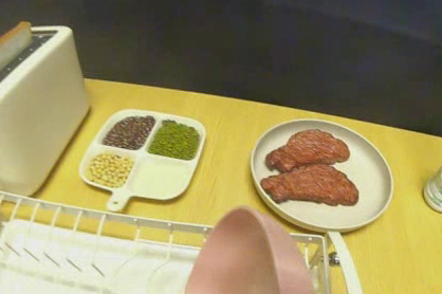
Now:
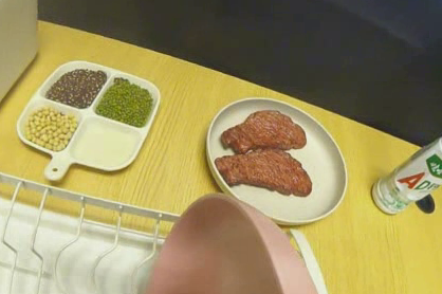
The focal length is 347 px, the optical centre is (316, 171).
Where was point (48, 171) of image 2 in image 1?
[109, 205]
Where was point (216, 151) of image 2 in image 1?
[261, 173]
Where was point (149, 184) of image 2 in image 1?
[202, 208]
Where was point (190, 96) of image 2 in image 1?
[234, 128]
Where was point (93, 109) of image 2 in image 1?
[146, 149]
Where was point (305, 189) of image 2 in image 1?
[351, 198]
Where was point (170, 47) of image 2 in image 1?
[210, 85]
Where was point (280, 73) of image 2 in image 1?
[317, 93]
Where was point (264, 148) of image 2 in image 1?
[308, 165]
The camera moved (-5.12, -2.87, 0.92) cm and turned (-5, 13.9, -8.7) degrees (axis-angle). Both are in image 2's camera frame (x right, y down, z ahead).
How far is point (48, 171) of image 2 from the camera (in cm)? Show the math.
In image 1: (109, 205)
Lens distortion: too large to triangulate
Estimated depth ≈ 28.7 cm
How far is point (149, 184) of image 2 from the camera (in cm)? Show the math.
In image 1: (202, 208)
Lens distortion: too large to triangulate
Estimated depth ≈ 35.3 cm
